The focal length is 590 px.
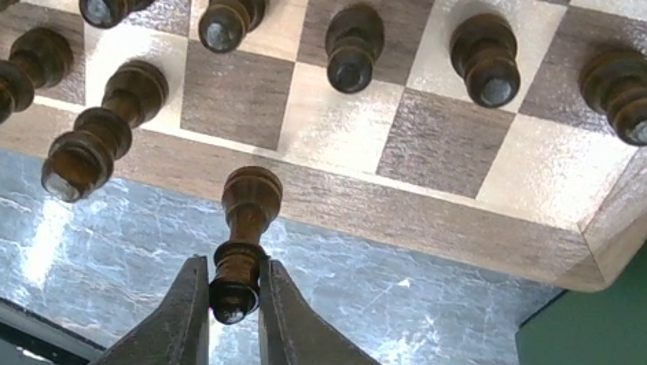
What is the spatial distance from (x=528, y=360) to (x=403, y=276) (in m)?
0.05

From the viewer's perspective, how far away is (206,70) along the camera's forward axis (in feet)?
0.55

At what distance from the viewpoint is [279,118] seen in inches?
6.87

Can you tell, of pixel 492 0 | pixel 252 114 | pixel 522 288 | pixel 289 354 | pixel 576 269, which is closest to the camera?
pixel 289 354

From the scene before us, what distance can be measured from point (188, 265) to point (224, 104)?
5.8 cm

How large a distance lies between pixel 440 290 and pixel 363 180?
78mm

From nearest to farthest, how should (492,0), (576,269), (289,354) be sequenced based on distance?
(289,354), (492,0), (576,269)

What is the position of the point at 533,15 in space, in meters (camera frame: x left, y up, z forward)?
(-0.050, 0.040, 0.153)

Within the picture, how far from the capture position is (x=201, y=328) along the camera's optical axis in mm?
99

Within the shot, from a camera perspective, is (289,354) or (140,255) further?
(140,255)

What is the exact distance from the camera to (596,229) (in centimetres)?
18.7

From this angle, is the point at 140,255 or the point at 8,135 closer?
the point at 8,135

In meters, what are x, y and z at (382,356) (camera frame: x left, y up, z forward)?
(-0.025, -0.077, 0.265)

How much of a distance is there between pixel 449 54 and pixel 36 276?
0.21 m

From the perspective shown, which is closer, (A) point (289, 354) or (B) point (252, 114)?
(A) point (289, 354)

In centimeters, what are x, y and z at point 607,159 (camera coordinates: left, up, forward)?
(-7.7, 0.6, 17.4)

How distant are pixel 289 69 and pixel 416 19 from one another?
0.04m

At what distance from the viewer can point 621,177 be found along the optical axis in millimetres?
176

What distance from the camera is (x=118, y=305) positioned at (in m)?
0.27

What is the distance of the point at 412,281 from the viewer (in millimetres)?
239

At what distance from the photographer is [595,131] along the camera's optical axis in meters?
0.17

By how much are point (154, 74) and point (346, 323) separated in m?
0.14

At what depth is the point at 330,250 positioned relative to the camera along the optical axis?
0.766 feet
